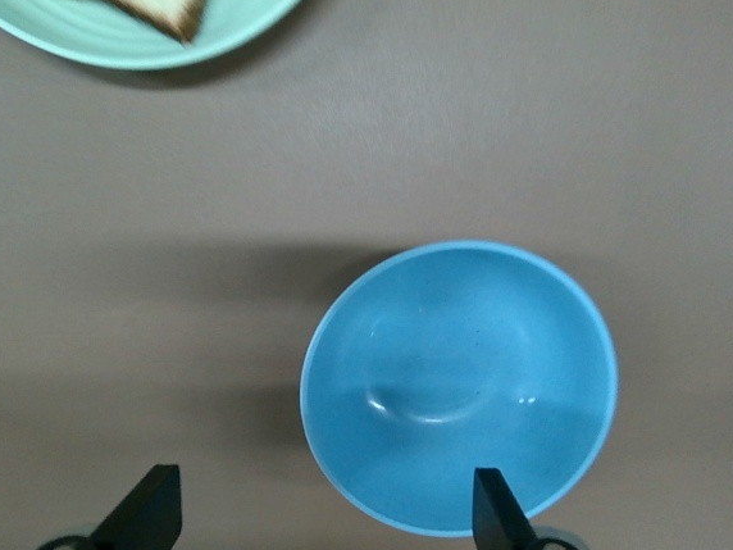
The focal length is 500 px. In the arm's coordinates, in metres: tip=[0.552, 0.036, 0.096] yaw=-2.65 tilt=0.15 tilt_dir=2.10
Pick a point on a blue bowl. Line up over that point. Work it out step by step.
Blue bowl: at (463, 358)
Where the gripper would land: (337, 384)
Offset right in the image ≈ 0.064 m
Offset up in the image ≈ 0.004 m
Image right, in the arm's axes = (cos(yaw), sin(yaw)) = (cos(-2.65), sin(-2.65)) = (-0.882, -0.472)
Image up, in the arm's axes = (-sin(yaw), cos(yaw)) = (0.472, -0.882)
Move = offset right × image right + offset up × image up = 0.064 × (-0.882, -0.472) + 0.004 × (0.472, -0.882) = (-0.055, -0.034) m
Target = tip + move = (0.552, 0.036) + (-0.055, -0.034) = (0.497, 0.002) m
Distance to move = √((-0.055)² + (-0.034)²) = 0.065 m
Lined up before moving (within 0.02 m)? 0.065 ≥ 0.02, so no
